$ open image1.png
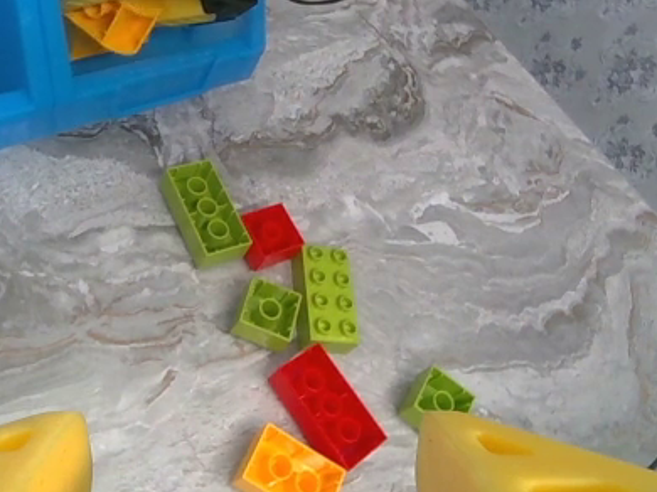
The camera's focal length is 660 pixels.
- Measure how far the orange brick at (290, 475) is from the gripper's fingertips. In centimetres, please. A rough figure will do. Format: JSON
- {"estimate_cm": 26}
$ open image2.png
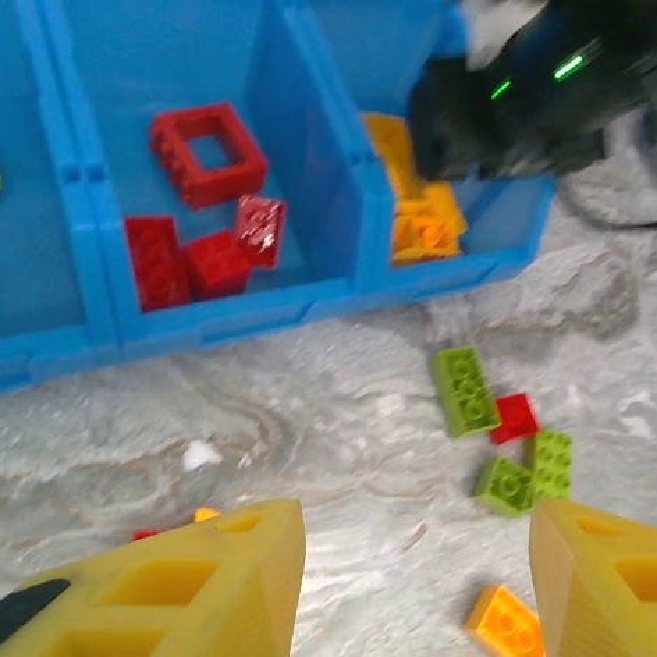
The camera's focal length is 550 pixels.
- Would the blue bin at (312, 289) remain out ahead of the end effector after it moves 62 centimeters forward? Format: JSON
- {"estimate": false}
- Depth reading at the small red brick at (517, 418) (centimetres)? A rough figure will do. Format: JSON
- {"estimate_cm": 41}
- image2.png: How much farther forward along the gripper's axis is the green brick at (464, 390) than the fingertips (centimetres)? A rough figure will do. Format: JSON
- {"estimate_cm": 28}
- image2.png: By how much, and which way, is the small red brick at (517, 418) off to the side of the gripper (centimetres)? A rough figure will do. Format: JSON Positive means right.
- {"right_cm": 8}
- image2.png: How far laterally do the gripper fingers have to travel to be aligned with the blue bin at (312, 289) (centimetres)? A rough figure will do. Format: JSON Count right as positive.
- {"right_cm": -7}
